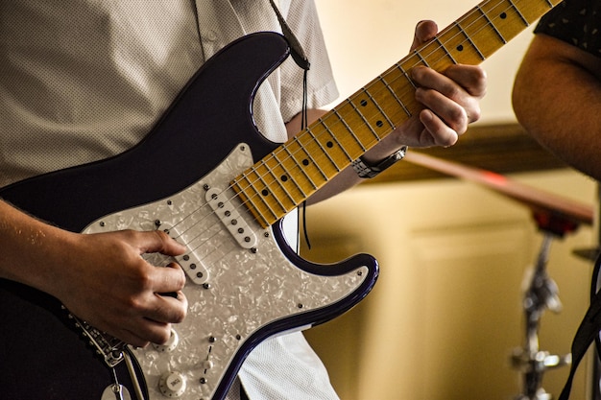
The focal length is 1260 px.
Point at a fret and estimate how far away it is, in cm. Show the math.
Position in the image: (253, 200)
Opposite edges: (238, 177), (270, 224)
Apparent size = √((270 - 238)² + (224 - 177)²) = 57 px
Physical size ≈ 5.7 cm
Distance from the camera = focal length · physical size / apparent size = 1260 · 5.7 / 57 = 126.0 cm
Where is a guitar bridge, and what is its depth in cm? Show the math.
Position in the image: (100, 341)
Opposite edges: (62, 307), (122, 360)
Apparent size = √((122 - 62)² + (360 - 307)²) = 80 px
Physical size ≈ 7.8 cm
Distance from the camera = focal length · physical size / apparent size = 1260 · 7.8 / 80 = 122.8 cm
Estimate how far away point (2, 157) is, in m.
1.29
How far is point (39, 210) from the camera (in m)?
1.24
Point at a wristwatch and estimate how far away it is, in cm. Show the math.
Position in the image: (379, 166)
Opposite edges: (355, 171), (406, 152)
Apparent size = √((406 - 355)² + (171 - 152)²) = 54 px
Physical size ≈ 6.2 cm
Distance from the camera = focal length · physical size / apparent size = 1260 · 6.2 / 54 = 144.7 cm
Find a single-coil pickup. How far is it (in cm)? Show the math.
Position in the image: (187, 257)
Opposite edges: (164, 223), (204, 283)
Apparent size = √((204 - 164)² + (283 - 223)²) = 72 px
Physical size ≈ 7.2 cm
Distance from the camera = focal length · physical size / apparent size = 1260 · 7.2 / 72 = 126.0 cm
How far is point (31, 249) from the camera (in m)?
1.18
